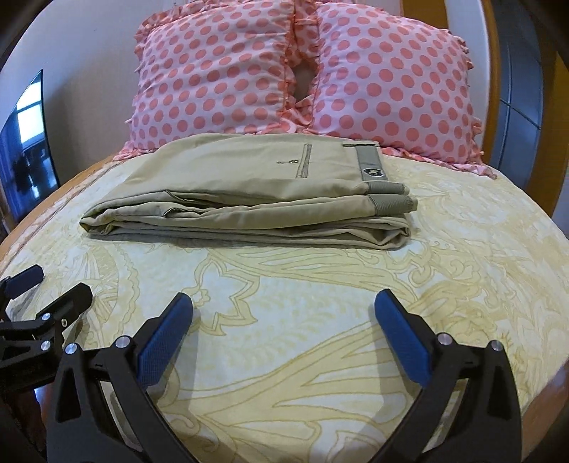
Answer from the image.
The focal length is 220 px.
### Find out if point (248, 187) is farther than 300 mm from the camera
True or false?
False

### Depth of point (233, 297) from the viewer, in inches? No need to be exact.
The depth is 5 in.

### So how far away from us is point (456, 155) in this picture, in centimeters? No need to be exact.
Roughly 32 cm from the viewpoint.

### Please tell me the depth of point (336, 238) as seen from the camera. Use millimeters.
It's roughly 159 mm from the lens.

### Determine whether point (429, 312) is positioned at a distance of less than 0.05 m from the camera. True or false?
False

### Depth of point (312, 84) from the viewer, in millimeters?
Around 413 mm.

